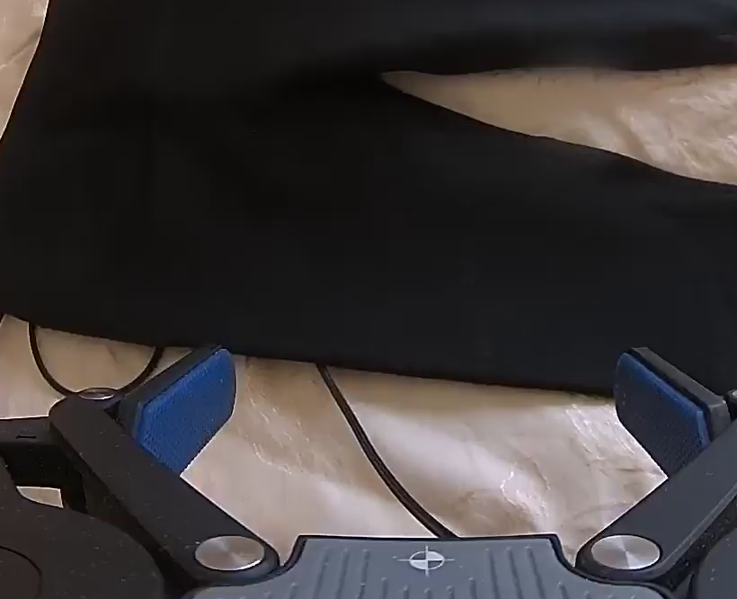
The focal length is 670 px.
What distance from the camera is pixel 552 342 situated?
0.295 metres

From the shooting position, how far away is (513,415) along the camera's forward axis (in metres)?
0.283

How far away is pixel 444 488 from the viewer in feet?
0.894

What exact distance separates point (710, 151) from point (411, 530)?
25.4 centimetres

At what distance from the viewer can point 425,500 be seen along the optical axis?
0.272 metres

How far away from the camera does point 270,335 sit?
0.319m

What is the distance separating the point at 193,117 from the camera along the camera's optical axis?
384mm

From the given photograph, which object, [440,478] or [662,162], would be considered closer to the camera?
[440,478]

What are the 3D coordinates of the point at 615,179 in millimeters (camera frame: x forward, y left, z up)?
(326, -129, 61)

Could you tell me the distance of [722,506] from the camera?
67 mm

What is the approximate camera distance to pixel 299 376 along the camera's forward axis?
0.309 m

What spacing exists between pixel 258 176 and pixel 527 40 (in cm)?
17.6

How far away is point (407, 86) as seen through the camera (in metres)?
0.375

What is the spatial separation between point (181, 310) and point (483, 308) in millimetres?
152

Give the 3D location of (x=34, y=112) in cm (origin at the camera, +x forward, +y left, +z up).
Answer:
(41.5, 24.0, 12.3)

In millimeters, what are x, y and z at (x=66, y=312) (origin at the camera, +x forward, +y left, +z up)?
(341, 167, -12)

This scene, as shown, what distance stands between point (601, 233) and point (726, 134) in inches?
4.09

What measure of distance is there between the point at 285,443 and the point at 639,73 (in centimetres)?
28.2

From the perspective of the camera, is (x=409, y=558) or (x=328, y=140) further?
(x=328, y=140)

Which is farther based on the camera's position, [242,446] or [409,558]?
[242,446]

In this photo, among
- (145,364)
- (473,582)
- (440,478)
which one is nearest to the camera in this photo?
(473,582)

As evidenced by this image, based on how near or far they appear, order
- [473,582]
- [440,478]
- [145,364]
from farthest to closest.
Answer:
[145,364]
[440,478]
[473,582]

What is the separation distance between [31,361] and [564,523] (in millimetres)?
286
